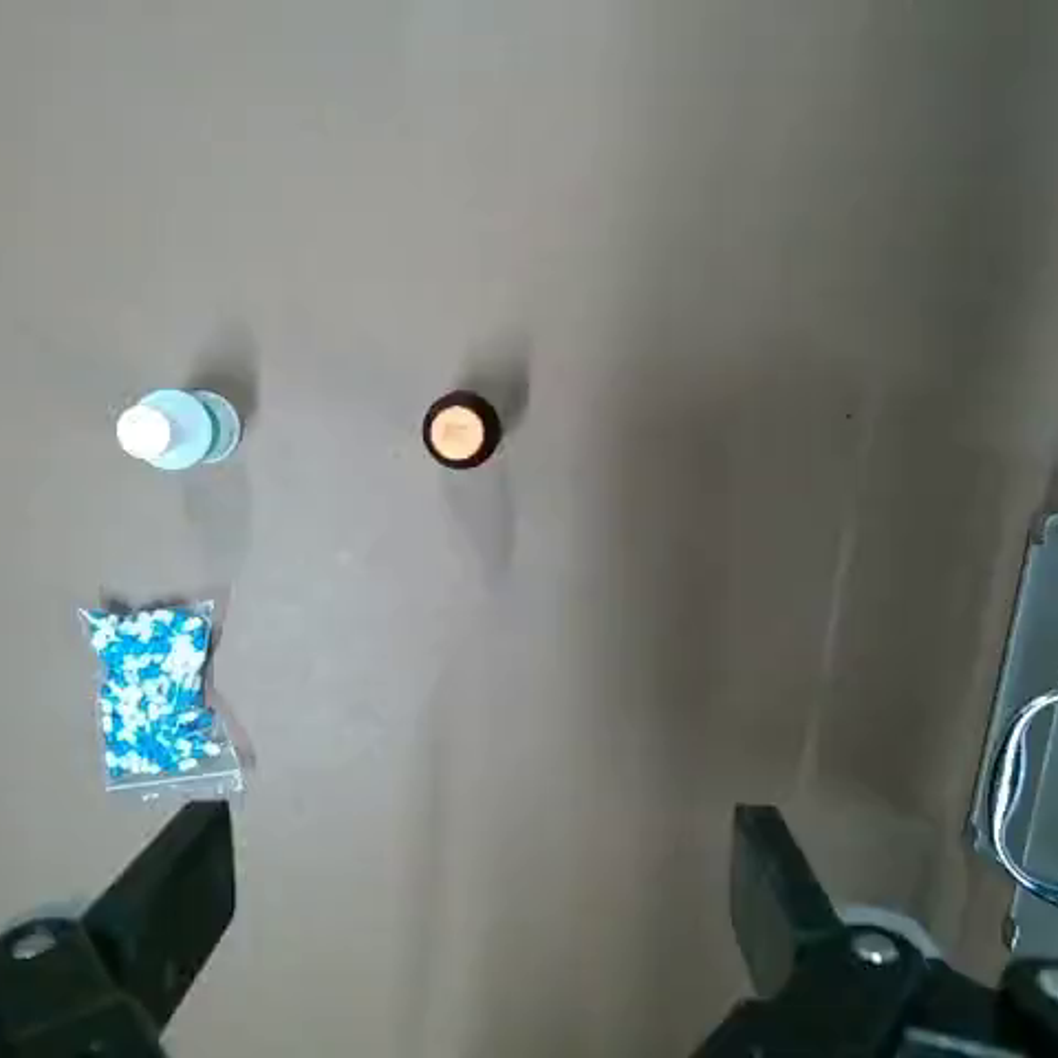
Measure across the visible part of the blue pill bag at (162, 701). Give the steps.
Actual size ≈ 7.4 cm
Opposite edges: (97, 711), (206, 695)
Size in the image = √((206 − 97)² + (711 − 695)²) = 110 px
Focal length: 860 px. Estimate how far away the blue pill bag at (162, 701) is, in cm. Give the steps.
Distance = focal length × actual size / size in the image = 860 × 7.4 / 110 = 57.9 cm
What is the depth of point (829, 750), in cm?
60.0
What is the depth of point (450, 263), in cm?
54.2
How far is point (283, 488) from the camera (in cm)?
56.2
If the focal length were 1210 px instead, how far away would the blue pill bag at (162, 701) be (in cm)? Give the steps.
Distance = focal length × actual size / size in the image = 1210 × 7.4 / 110 = 81.4 cm
